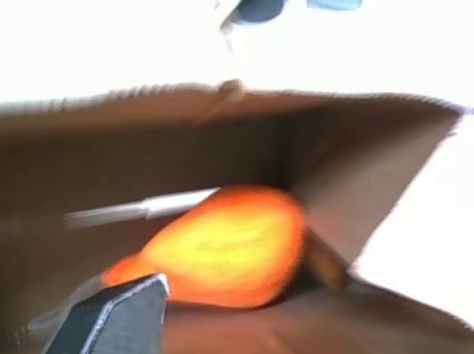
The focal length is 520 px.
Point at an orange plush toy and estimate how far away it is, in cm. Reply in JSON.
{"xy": [224, 248], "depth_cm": 20.3}
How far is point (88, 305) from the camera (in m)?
0.080
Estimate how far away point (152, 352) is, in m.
0.094
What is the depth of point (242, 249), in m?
0.205
